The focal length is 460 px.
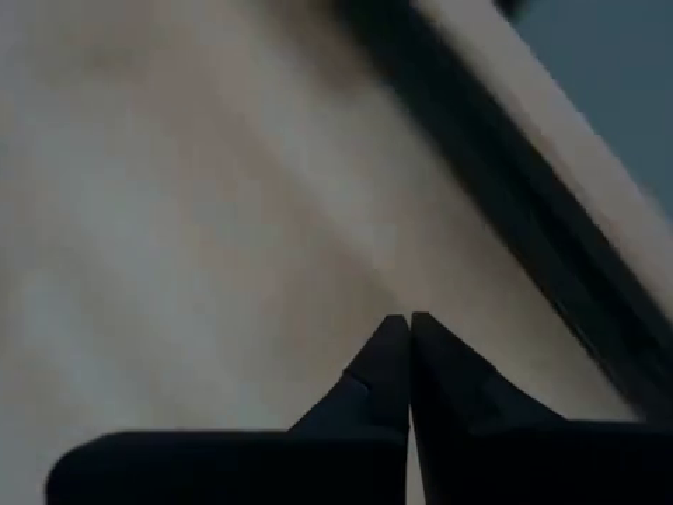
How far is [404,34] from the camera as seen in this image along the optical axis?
12.7 centimetres

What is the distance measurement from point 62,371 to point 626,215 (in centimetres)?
19.1

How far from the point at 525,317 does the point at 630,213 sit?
0.134 feet

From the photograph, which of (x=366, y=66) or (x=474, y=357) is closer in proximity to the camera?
(x=474, y=357)

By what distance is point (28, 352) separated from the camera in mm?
170

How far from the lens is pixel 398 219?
0.466 feet

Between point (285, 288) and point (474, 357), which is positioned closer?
point (474, 357)

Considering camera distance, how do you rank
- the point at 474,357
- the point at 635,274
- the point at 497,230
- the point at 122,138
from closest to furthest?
the point at 474,357, the point at 635,274, the point at 497,230, the point at 122,138

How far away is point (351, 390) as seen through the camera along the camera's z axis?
0.068 meters

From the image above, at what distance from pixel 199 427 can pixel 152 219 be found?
73 millimetres

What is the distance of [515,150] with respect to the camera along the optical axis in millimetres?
121

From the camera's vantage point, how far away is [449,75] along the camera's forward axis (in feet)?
0.408

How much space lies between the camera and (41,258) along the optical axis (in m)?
0.168

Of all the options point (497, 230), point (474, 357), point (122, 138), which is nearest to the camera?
point (474, 357)

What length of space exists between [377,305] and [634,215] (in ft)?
0.252

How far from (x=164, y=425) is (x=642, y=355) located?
153 millimetres

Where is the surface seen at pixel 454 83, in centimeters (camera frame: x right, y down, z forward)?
(3.3, -4.7, 12.4)

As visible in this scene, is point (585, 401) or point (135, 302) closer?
point (585, 401)

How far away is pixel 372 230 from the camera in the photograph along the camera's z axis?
14.4 centimetres

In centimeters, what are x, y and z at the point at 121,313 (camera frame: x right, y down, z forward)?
(-7.5, 2.1, 16.2)

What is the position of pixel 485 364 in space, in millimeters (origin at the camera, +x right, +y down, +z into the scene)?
(25, 19, 76)

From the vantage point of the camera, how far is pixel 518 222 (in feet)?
0.419

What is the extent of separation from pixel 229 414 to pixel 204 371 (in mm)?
17
